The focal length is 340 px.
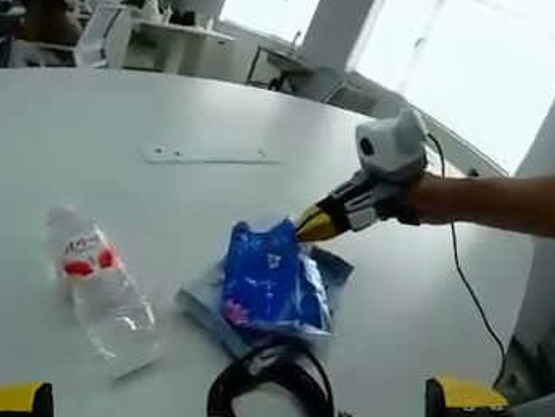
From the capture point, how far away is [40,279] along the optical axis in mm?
248

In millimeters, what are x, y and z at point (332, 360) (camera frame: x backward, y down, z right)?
(-314, 153, 59)

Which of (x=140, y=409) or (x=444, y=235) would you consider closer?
(x=140, y=409)

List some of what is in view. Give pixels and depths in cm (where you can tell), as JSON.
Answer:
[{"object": "white power strip", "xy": [211, 154], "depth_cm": 60.0}, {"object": "black cable", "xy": [273, 398]}, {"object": "clear water bottle", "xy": [100, 287]}, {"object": "blue tissue pack", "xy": [271, 278], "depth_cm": 33.2}]

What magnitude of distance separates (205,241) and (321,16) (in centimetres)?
335.1

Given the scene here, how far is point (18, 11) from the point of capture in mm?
1632

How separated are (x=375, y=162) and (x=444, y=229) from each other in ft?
1.762

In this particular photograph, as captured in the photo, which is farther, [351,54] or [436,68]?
[351,54]

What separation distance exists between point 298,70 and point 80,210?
2968 mm

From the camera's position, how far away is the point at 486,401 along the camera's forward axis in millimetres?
80

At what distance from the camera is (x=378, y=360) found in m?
0.338

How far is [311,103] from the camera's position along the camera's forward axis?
1.452m

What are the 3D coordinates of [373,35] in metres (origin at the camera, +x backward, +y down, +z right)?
(-2.722, -1.604, 0.919)

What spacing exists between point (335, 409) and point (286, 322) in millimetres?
97

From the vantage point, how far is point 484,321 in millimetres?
509

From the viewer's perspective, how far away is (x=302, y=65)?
2.952m

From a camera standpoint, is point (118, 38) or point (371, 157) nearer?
point (371, 157)

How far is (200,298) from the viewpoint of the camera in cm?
30.3
